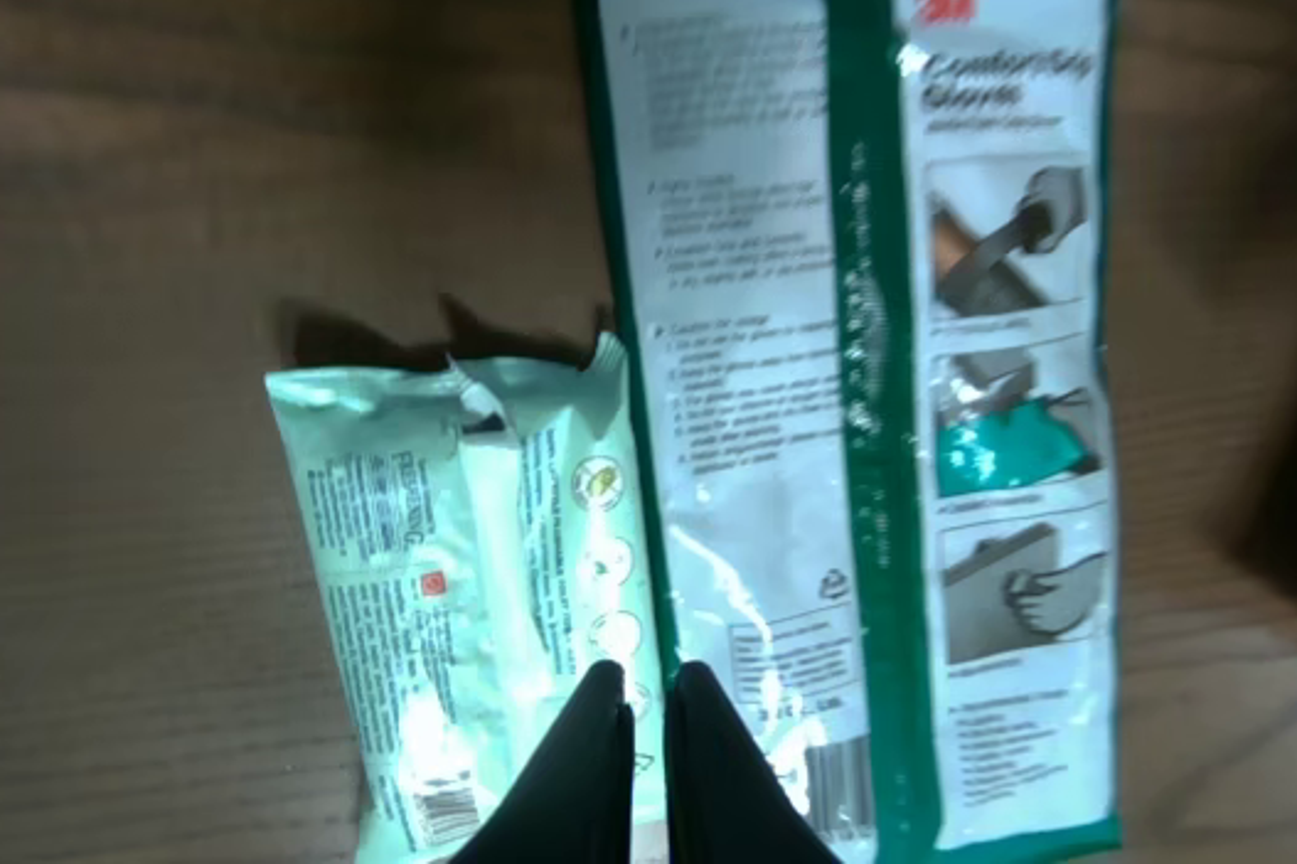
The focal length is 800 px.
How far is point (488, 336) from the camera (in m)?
0.194
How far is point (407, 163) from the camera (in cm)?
18.4
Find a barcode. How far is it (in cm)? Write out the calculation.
Position in the image: (840, 816)
Edge pixels: (809, 789), (871, 787)
Size in the image = √((871 - 809)² + (789 - 787)²) = 62 px
Actual size ≈ 1.7 cm
Depth = focal length × actual size / size in the image = 800 × 1.7 / 62 = 21.9 cm
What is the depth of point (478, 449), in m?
0.172
